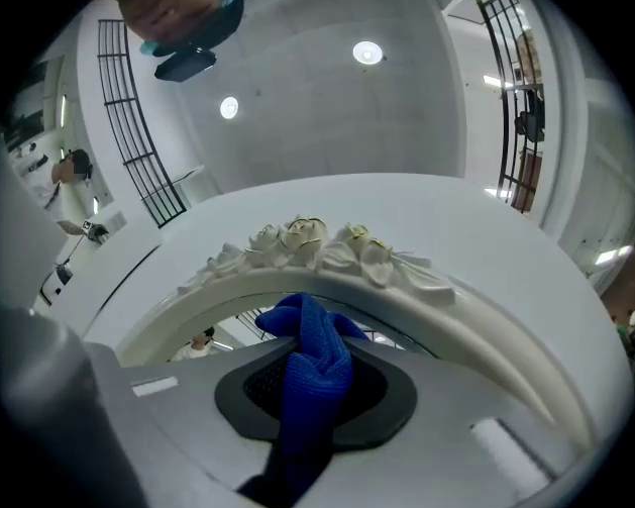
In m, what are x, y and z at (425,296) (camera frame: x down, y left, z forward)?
(0.028, -0.071, 0.086)

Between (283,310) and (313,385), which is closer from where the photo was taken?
(313,385)

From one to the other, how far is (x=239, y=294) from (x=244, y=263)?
4.0cm

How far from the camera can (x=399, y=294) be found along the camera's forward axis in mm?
96

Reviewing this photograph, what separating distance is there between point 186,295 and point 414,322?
0.833 ft

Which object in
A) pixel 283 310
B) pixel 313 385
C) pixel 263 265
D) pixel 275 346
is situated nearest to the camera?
pixel 313 385

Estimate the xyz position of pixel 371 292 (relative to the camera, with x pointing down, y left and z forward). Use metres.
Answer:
(0.029, -0.040, 0.109)

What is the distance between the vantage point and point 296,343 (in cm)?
8.6

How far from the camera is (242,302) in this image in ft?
0.589

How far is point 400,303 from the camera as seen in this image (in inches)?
3.68

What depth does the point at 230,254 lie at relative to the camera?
0.182 m

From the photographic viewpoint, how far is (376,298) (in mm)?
108

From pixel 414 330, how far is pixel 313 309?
0.241ft

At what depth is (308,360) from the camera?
0.238 feet

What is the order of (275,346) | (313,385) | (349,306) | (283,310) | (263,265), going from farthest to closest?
(263,265), (349,306), (283,310), (275,346), (313,385)

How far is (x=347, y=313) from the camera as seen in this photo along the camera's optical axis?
0.142m

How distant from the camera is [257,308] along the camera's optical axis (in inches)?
7.41

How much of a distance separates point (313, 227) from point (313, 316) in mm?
90

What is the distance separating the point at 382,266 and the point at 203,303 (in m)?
0.213

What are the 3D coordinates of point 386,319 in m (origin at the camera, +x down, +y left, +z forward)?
(0.052, -0.055, 0.110)

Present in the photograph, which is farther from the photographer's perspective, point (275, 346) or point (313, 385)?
point (275, 346)

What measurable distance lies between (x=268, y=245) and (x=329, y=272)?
0.266 feet

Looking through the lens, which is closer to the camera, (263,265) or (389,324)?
(389,324)
